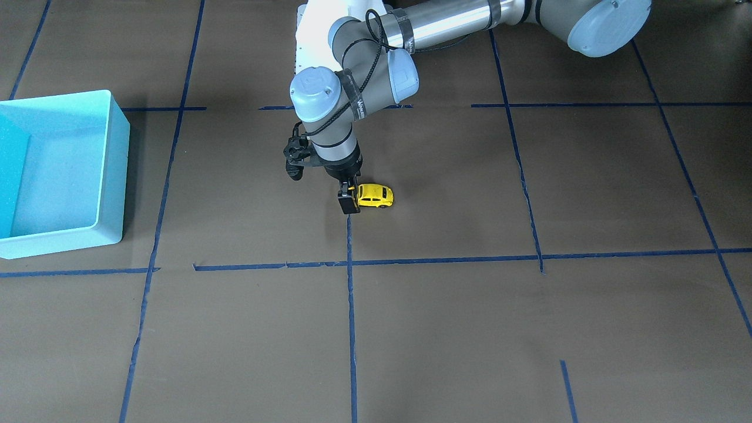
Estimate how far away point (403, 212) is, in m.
0.883
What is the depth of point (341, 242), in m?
0.851
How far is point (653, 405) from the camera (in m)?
0.749
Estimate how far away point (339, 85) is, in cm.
60.1
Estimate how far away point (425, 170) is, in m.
0.928
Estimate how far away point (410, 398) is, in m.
0.733
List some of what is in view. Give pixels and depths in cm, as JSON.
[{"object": "blue tape strip crosswise", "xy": [680, 255], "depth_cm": 87.5}]
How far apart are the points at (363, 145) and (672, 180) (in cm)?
72.9
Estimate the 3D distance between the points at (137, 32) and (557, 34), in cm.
102.8
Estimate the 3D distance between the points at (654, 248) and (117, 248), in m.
1.128
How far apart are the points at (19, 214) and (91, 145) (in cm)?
19.9
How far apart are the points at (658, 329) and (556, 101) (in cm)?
56.9
